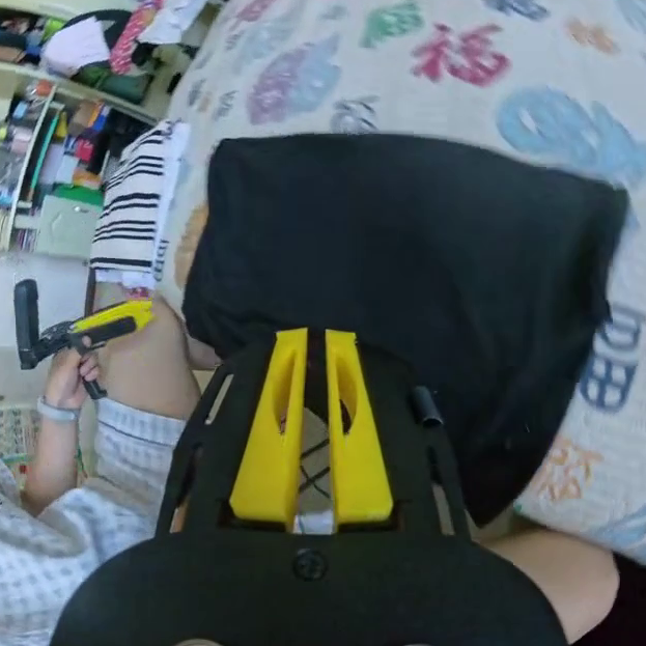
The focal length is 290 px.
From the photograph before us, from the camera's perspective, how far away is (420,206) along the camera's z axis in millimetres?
251

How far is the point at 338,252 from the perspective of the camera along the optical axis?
297 millimetres

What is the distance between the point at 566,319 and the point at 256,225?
1.150ft

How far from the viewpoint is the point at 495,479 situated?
0.730 feet

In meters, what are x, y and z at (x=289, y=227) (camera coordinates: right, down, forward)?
(-0.038, -0.112, 0.329)

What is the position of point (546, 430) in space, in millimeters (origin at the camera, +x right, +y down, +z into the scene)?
(196, 89, 197)

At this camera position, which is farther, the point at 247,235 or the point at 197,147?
the point at 197,147

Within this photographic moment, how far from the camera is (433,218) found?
9.64 inches

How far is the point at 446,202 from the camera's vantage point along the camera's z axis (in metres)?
0.239

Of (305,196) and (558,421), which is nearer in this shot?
(558,421)

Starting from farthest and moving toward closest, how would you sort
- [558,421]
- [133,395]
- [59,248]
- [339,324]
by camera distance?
[59,248], [133,395], [339,324], [558,421]

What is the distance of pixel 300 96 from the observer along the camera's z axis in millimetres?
385

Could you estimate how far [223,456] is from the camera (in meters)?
0.067

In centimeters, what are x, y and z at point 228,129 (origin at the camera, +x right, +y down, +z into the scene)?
(-17.9, -38.2, 48.2)

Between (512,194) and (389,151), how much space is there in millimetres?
128

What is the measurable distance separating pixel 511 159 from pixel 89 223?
8.926 ft

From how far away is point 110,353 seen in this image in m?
0.424

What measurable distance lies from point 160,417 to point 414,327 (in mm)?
407

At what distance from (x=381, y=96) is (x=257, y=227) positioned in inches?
9.32

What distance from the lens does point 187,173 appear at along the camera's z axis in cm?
55.5

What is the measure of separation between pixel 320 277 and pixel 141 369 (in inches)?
14.14

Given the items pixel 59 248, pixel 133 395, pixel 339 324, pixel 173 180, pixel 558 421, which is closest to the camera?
pixel 558 421

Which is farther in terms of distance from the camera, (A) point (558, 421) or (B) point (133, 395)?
(B) point (133, 395)
